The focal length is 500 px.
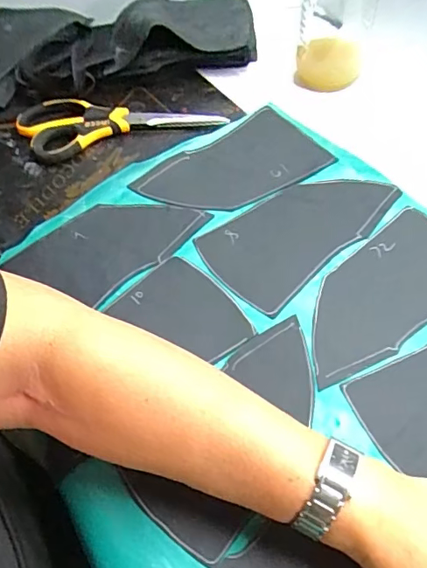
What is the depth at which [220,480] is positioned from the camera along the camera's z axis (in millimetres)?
269

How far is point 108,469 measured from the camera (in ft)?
1.07

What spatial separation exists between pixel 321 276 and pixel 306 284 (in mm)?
14

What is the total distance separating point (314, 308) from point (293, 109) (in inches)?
12.07

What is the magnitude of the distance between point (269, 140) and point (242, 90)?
12.4 centimetres

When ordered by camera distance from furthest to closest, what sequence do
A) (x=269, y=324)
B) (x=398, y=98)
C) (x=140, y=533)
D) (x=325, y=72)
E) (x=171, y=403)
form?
(x=398, y=98) → (x=325, y=72) → (x=269, y=324) → (x=140, y=533) → (x=171, y=403)

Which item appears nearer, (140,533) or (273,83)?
(140,533)

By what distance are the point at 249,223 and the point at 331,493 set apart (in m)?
0.25

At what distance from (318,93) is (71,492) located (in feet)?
1.51

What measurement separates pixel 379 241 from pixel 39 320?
272 millimetres

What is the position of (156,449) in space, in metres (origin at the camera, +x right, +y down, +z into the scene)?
(-0.031, 0.090, 0.269)

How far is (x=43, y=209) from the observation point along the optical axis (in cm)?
48.2

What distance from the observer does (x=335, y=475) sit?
256mm

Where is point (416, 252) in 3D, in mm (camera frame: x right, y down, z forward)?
(164, -26, 400)

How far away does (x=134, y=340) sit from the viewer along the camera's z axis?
0.29 meters

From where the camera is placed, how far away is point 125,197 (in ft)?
1.54

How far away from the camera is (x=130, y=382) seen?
0.882 ft

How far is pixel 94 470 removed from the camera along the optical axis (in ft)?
1.08

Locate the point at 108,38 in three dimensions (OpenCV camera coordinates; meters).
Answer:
(-0.116, -0.272, 0.587)

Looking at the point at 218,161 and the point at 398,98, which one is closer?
the point at 218,161

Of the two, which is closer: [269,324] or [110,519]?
[110,519]

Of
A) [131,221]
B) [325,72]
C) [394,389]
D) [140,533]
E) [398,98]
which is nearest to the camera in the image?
[140,533]

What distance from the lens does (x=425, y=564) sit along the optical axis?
0.802 ft
